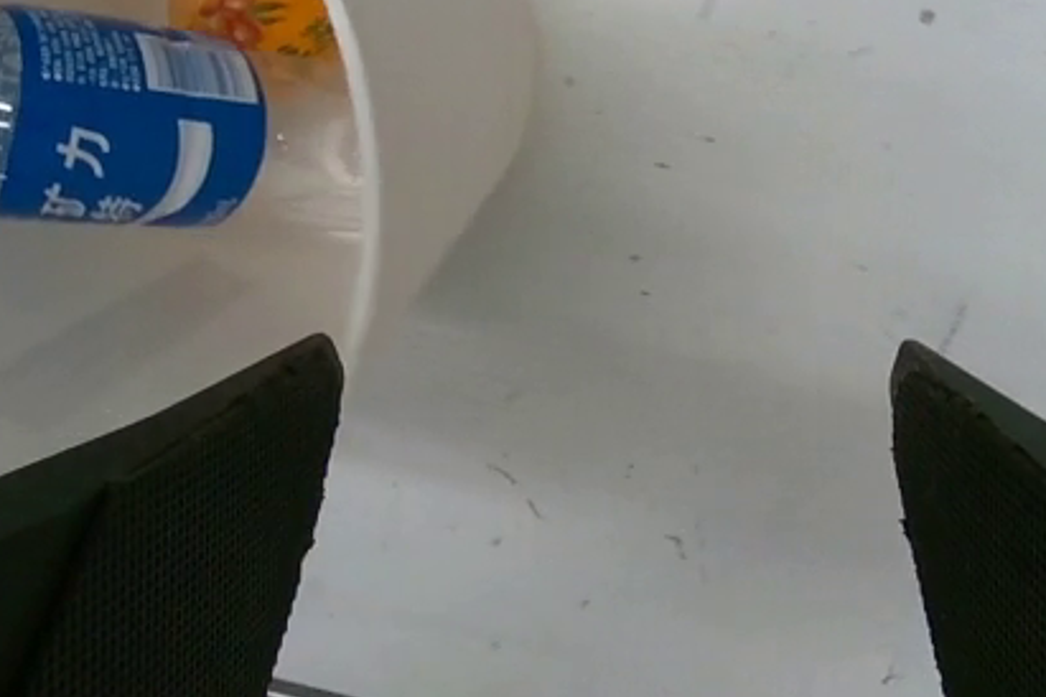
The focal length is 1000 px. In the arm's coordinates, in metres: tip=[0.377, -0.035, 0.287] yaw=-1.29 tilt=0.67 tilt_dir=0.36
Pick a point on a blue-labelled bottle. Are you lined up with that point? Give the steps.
Blue-labelled bottle: pixel (75, 118)
Spot straight below the gripper: (683, 144)
Gap right in the picture ≈ -0.159 m
Gap up in the picture ≈ 0.024 m
Picture right, in the arm's axes = (cos(yaw), sin(yaw)) = (cos(-1.29), sin(-1.29)) = (0.277, -0.961)
Picture up, in the arm's axes = (-sin(yaw), cos(yaw)) = (0.961, 0.277)
Move = gap right × picture right + gap up × picture up = -0.159 × (0.277, -0.961) + 0.024 × (0.961, 0.277) = (-0.021, 0.159) m
Goal = tip + move = (0.377, -0.035) + (-0.021, 0.159) = (0.356, 0.124) m
Length of the move = √((-0.021)² + 0.159²) = 0.160 m
Lined up (within 0.02 m)? 0.160 ≥ 0.02, so no
